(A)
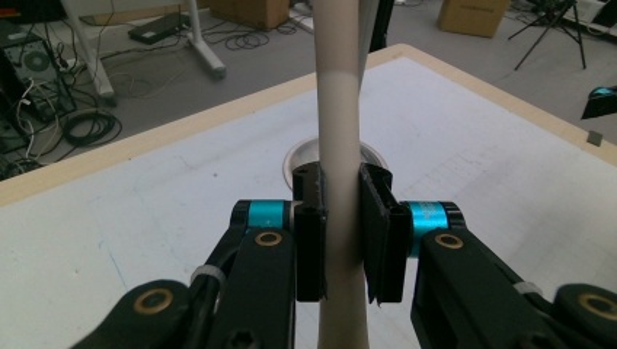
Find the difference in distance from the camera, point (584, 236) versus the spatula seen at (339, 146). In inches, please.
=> 12.0 in
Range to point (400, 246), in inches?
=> 3.0 in
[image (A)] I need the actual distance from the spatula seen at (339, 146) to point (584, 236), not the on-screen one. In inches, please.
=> 18.3 in
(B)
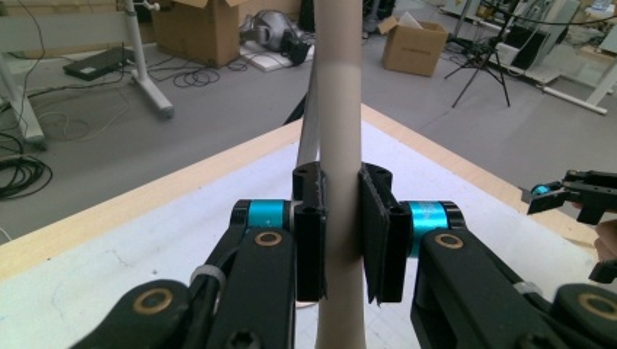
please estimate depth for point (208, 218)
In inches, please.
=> 17.6 in
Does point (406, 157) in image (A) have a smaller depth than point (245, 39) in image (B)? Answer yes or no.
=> yes
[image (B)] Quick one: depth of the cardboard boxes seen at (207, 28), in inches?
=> 81.8 in
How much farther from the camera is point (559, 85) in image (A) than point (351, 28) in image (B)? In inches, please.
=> 76.3 in
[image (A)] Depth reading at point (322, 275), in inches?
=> 3.3 in
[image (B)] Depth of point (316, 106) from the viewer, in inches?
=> 10.8 in
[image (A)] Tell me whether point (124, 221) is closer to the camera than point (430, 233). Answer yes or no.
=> no
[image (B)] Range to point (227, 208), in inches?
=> 18.4 in
